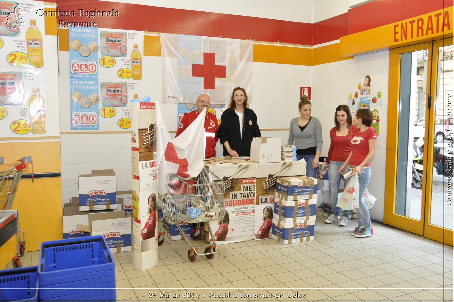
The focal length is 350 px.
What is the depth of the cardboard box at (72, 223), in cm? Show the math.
Endpoints: (76, 206), (76, 237)
Actual span: about 31.4 cm
Span in pixels = 237 - 206 = 31 px
Depth = focal length * actual span / span in pixels = 350 * 31.4 / 31 = 354.5 cm
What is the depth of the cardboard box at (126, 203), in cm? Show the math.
Endpoints: (129, 190), (130, 214)
Actual span: about 30.2 cm
Span in pixels = sqrt((130 - 129)^2 + (214 - 190)^2) = 24 px
Depth = focal length * actual span / span in pixels = 350 * 30.2 / 24 = 440.4 cm
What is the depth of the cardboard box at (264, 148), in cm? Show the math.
Endpoints: (250, 150), (281, 150)
Actual span: about 33.4 cm
Span in pixels = 281 - 250 = 31 px
Depth = focal length * actual span / span in pixels = 350 * 33.4 / 31 = 377.1 cm
